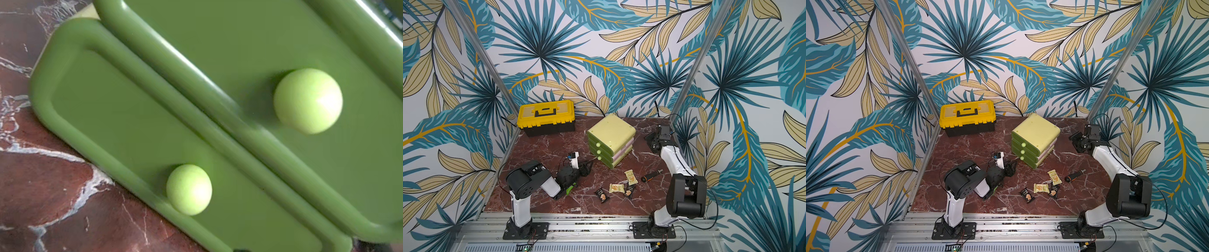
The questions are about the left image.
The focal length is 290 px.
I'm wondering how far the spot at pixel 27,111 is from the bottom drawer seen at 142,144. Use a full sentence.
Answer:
The straight-line distance between the bottom drawer seen at 142,144 and the spot at pixel 27,111 is 2.8 inches.
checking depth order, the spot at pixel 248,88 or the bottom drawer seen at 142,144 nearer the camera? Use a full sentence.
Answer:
From the camera's viewpoint, the closer of the spot at pixel 248,88 and the bottom drawer seen at 142,144 is the spot at pixel 248,88.
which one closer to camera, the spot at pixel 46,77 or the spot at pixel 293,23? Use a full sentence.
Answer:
In the depth comparison of the spot at pixel 46,77 and the spot at pixel 293,23, the closer one is the spot at pixel 293,23.
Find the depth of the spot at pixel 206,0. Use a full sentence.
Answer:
The spot at pixel 206,0 appears at a camera distance of 4.5 inches.
